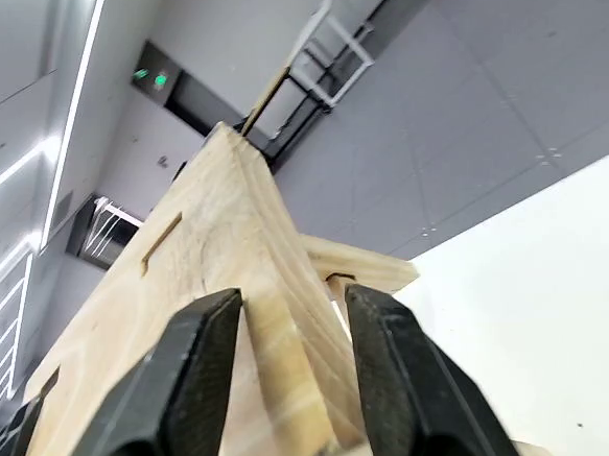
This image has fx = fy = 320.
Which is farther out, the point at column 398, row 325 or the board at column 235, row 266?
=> the board at column 235, row 266
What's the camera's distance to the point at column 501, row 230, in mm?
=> 332 mm
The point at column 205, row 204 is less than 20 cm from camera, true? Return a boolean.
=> true
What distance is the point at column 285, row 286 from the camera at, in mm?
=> 99 mm
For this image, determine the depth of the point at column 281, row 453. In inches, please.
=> 2.8 in
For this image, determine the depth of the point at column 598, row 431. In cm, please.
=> 18.7 cm
